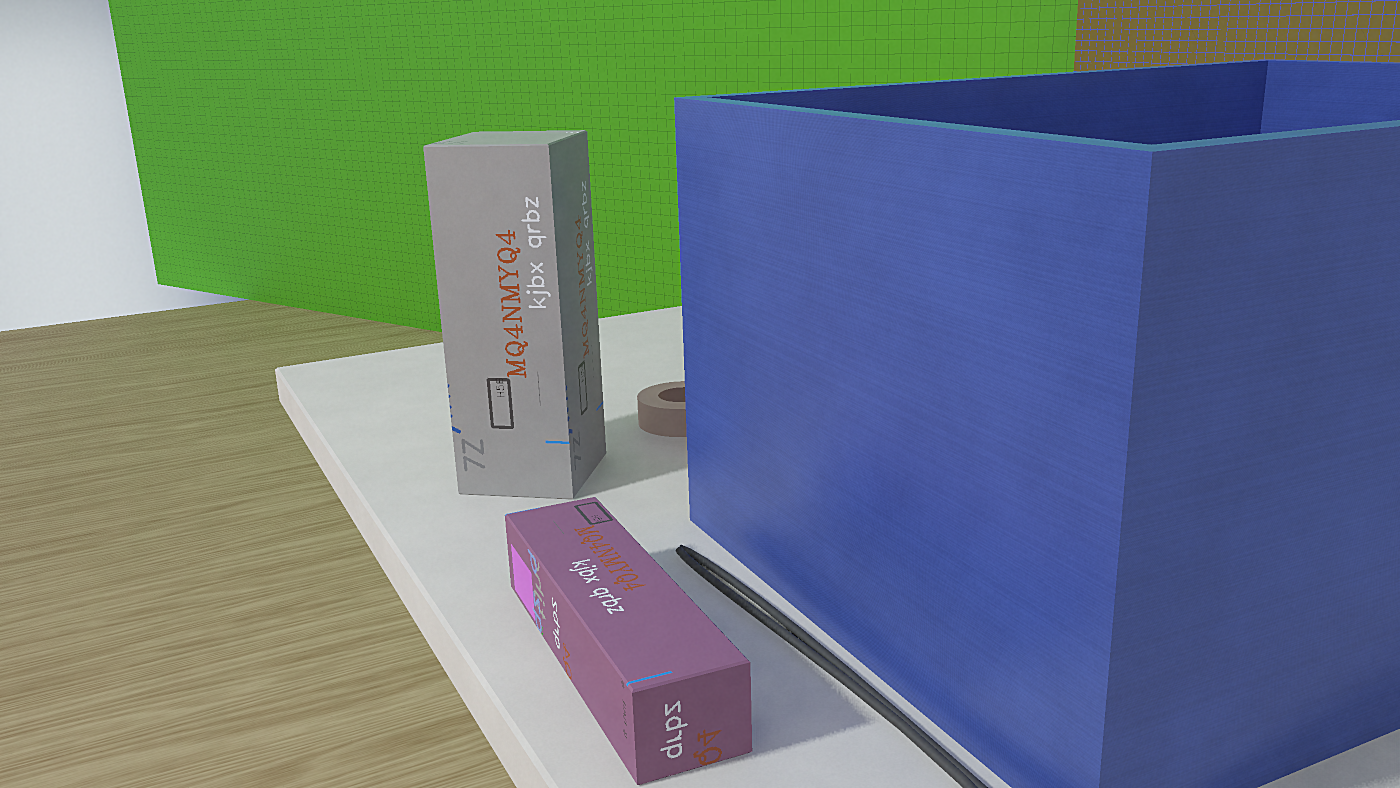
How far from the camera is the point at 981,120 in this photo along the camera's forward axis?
2.080ft

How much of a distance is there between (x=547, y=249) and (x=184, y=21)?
4479 millimetres

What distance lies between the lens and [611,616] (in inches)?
17.90

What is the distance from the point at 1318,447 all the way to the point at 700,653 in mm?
215

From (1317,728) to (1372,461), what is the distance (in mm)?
98

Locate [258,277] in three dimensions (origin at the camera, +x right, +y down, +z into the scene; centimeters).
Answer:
(-173.1, -45.7, 464.4)

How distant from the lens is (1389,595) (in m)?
0.409

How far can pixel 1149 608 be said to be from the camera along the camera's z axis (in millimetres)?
356

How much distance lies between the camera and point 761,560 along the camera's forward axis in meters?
0.561

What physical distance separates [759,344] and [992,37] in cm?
247.4

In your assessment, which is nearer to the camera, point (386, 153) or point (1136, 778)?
point (1136, 778)

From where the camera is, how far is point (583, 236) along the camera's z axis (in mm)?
671

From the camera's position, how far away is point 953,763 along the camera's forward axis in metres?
0.417

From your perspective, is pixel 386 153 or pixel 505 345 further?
pixel 386 153

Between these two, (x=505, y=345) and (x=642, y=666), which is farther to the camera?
(x=505, y=345)

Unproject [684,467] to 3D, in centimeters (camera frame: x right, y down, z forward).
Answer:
(-0.9, 4.4, 70.8)

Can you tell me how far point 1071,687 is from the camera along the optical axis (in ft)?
1.219
